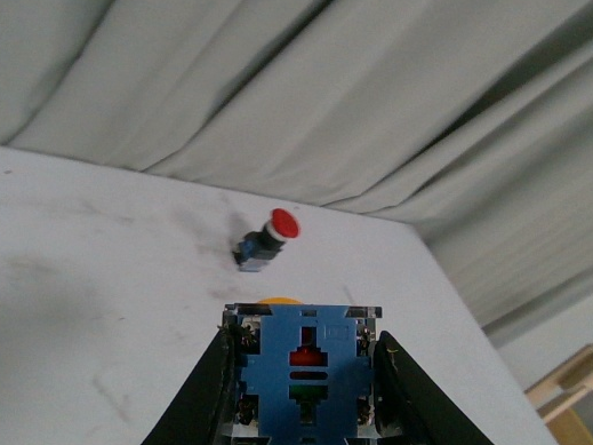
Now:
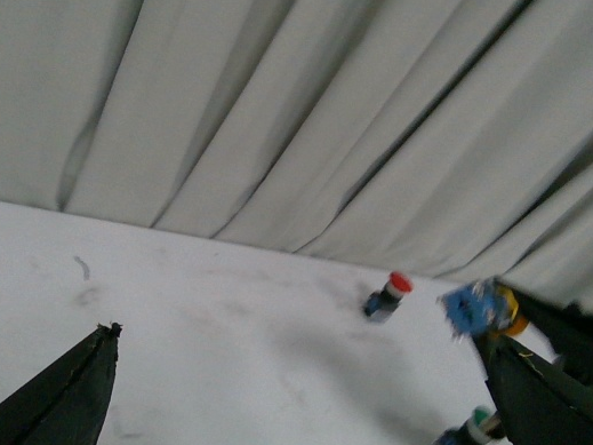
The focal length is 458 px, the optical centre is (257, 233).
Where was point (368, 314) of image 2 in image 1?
[239, 261]
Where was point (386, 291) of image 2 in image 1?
[266, 231]
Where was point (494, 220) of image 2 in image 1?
[401, 146]
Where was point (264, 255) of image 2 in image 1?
[95, 174]
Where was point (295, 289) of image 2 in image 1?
[137, 228]
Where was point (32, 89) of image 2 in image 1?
out of view
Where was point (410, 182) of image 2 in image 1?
[312, 86]
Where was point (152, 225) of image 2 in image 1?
out of view
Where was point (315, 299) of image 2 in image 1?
[167, 241]
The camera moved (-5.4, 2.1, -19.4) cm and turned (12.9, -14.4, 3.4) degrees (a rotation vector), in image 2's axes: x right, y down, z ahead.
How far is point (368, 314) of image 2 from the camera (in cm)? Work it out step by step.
Same point in image 1: (239, 261)
Lens distortion: small
Corrected for the turn = (239, 261) rotated by (-12.9, 14.4, -3.4) degrees = (363, 368)
Parallax in y = 368 − 314 = 54 px
Pixels from centre = 368 − 233 = 135 px
Depth = (focal length × move down − pixels from centre × move ahead) ÷ parallax = (458 × 2.1 − 135 × (-19.4)) ÷ 54 = (961.8 − (-2619)) ÷ 54 = 3580.8 ÷ 54 = 66.3 cm
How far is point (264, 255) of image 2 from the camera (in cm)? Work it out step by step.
Same point in image 1: (95, 174)
Lens distortion: small
Corrected for the turn = (95, 174) rotated by (-12.9, 14.4, -3.4) degrees = (217, 284)
Parallax in x = 217 − 264 = -47 px
Pixels from centre = 217 − 257 = -40 px
Depth = (focal length × move right − pixels from centre × move ahead) ÷ parallax = (458 × (-5.4) − (-40) × (-19.4)) ÷ (-47) = (-2473.2 − 776) ÷ (-47) = -3249.2 ÷ (-47) = 69.1 cm
